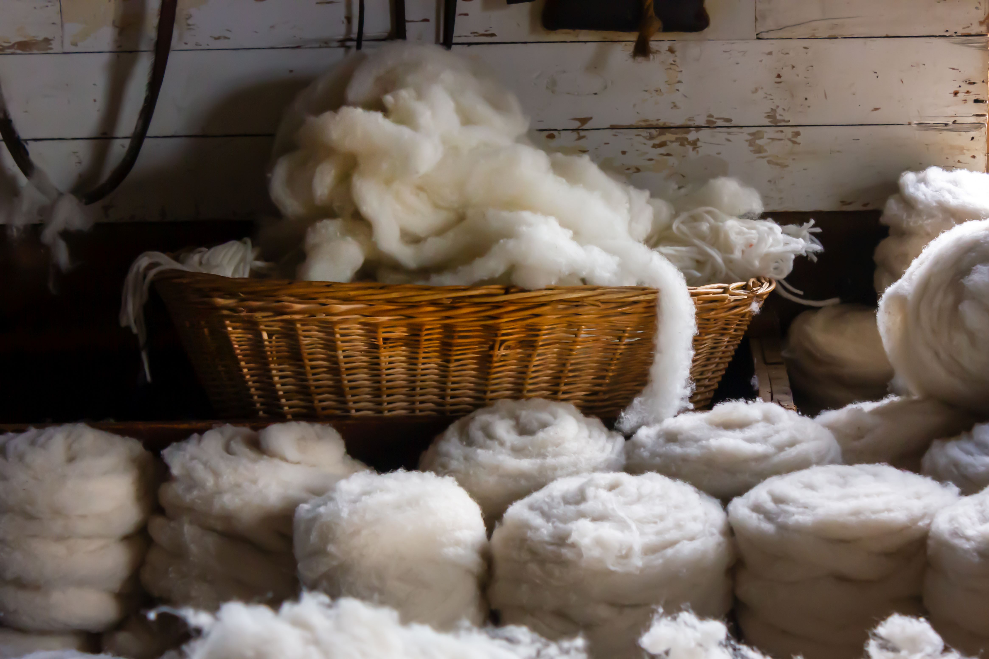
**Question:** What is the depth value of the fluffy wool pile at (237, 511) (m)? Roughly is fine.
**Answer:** 0.91 meters

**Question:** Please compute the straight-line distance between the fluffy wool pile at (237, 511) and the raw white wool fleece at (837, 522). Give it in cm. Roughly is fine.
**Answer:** 59 centimeters

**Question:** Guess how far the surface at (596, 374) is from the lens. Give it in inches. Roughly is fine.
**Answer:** 47 inches

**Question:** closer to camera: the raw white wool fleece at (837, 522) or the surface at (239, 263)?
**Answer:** the raw white wool fleece at (837, 522)

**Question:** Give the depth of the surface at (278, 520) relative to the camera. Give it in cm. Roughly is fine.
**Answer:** 91 centimeters

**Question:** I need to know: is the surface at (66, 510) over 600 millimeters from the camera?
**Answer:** yes

